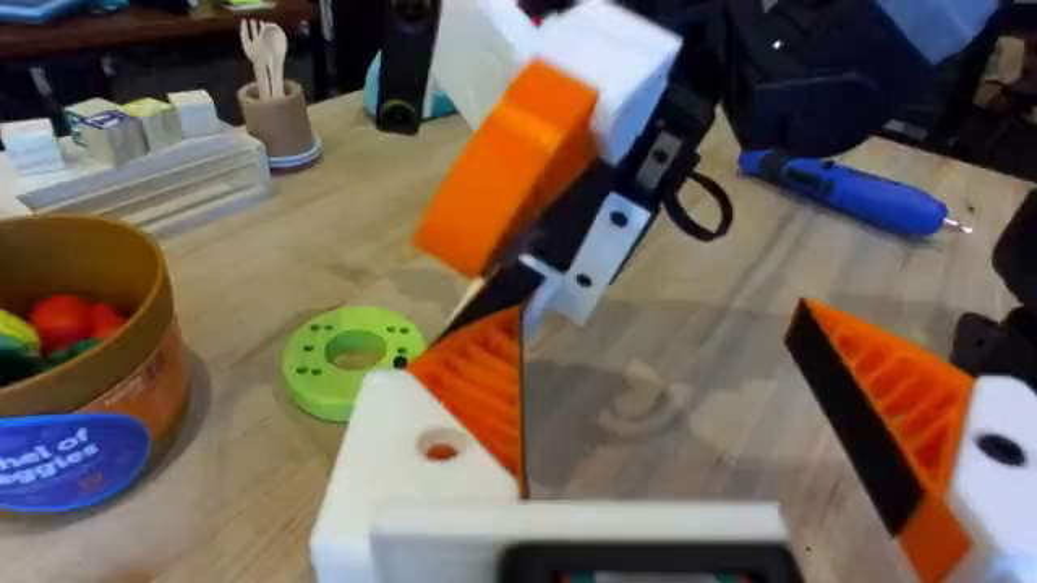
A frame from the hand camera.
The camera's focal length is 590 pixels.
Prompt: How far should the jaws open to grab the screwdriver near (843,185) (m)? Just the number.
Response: 0.044

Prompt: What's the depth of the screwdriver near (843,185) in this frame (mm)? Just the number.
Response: 599

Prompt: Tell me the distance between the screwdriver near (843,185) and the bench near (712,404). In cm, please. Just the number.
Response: 34.6

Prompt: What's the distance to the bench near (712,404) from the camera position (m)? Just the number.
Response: 0.388

